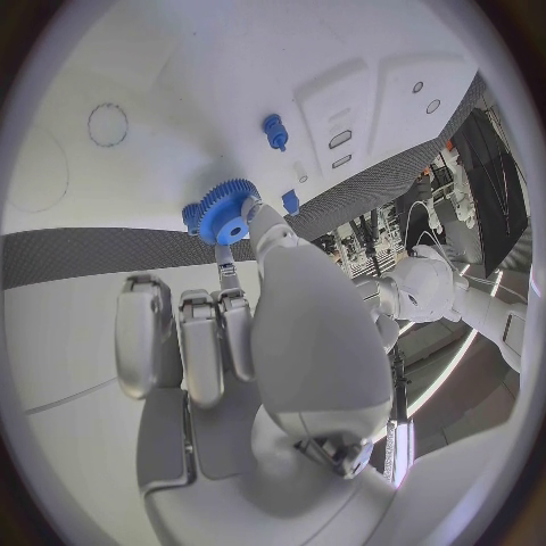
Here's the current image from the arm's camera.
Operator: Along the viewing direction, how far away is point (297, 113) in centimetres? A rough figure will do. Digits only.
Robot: 9
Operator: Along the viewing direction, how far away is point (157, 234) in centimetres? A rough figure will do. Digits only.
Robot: 16
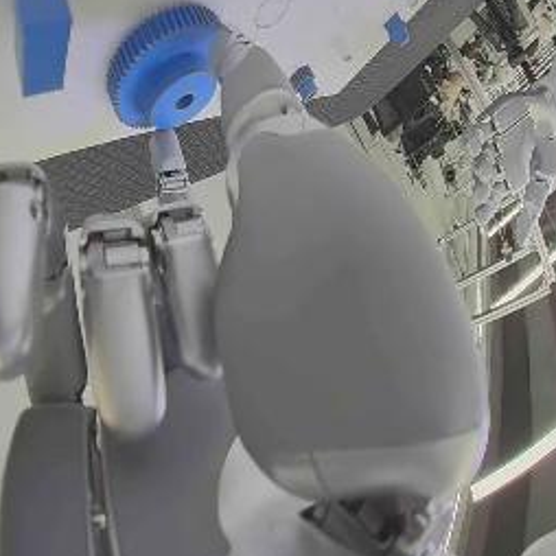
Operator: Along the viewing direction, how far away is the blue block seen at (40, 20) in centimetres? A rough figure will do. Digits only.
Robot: 4
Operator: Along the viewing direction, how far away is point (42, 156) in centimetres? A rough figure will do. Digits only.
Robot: 12
